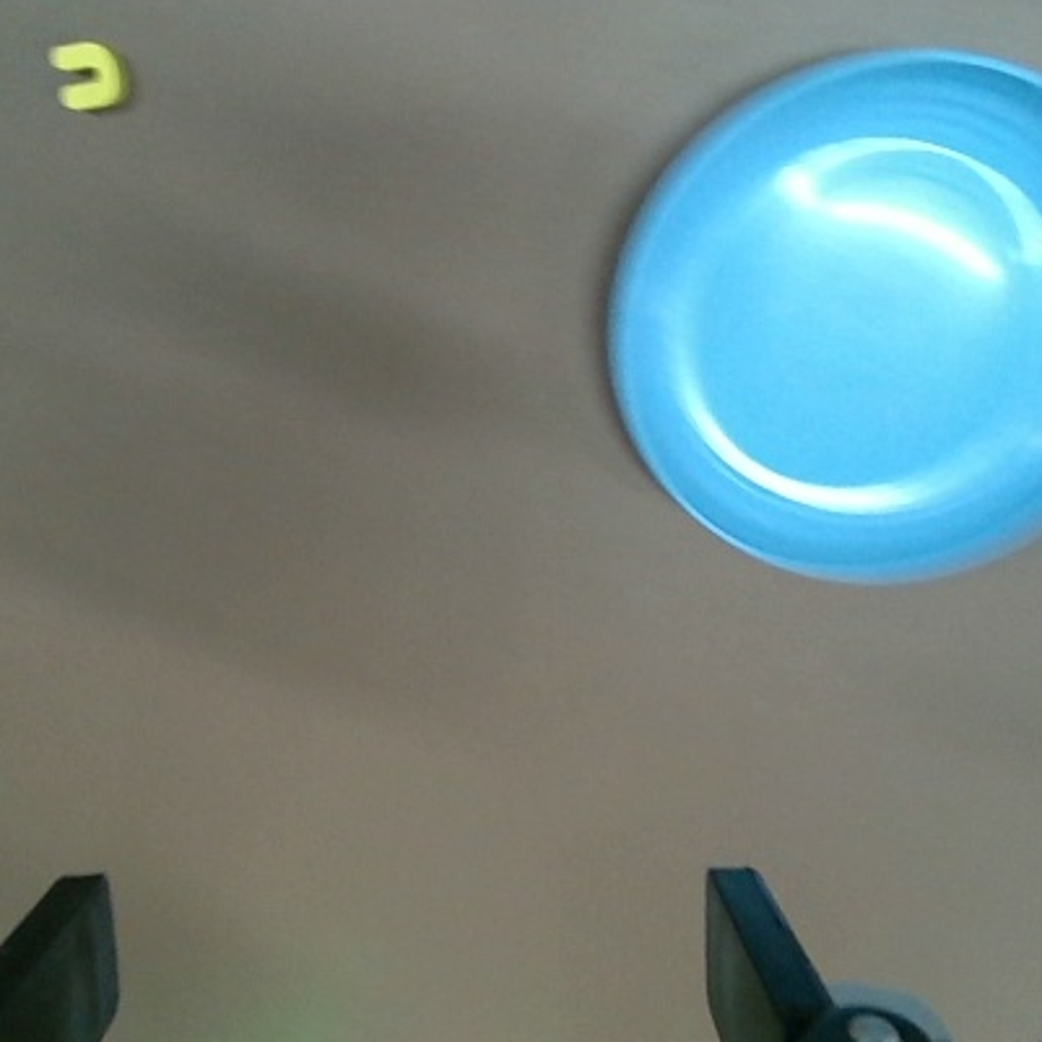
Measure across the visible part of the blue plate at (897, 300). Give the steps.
Actual size ≈ 19.6 cm
Edges: (897, 53), (897, 580)
Apparent size = 580 - 53 = 527 px
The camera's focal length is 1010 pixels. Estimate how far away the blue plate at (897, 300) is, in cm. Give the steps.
Depth = focal length · actual size / apparent size = 1010 · 19.6 / 527 = 37.6 cm
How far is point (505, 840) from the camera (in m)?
0.511
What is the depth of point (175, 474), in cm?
46.1
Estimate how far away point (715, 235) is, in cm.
38.1
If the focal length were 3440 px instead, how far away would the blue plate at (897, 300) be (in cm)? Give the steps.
Depth = focal length · actual size / apparent size = 3440 · 19.6 / 527 = 127.9 cm
